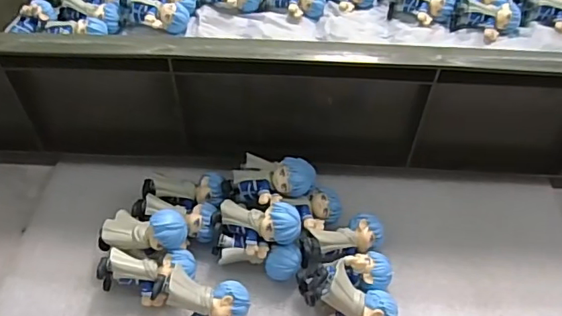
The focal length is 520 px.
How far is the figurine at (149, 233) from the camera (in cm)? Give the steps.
Opposite edges: (100, 230), (187, 230)
True size ≈ 6.2 cm
Apparent size = 187 - 100 = 87 px
Depth = focal length * true size / apparent size = 520 * 6.2 / 87 = 37.1 cm
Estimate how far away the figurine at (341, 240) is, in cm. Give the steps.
Opposite edges: (300, 248), (383, 229)
True size ≈ 6.1 cm
Apparent size = sqrt((383 - 300)^2 + (248 - 229)^2) = 85 px
Depth = focal length * true size / apparent size = 520 * 6.1 / 85 = 37.3 cm
